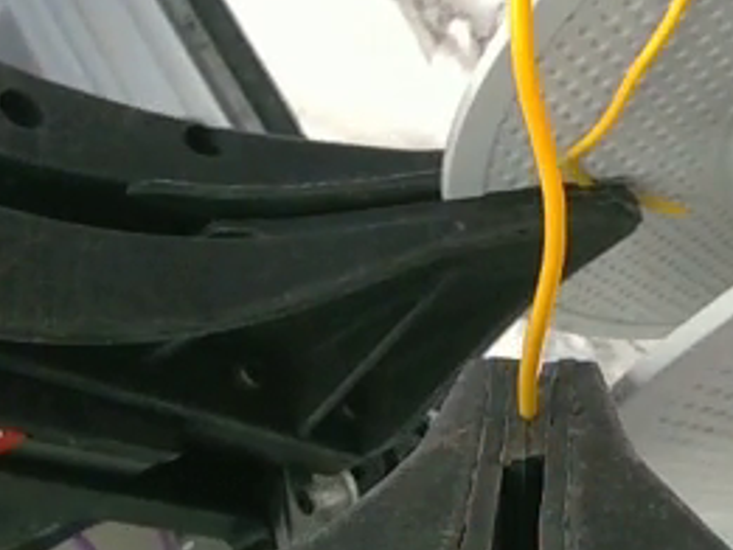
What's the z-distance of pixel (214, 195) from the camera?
8.1 in
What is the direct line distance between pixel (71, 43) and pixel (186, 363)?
17.3 in
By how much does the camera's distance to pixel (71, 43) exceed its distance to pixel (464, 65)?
7.1 in
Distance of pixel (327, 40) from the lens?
18.8 in
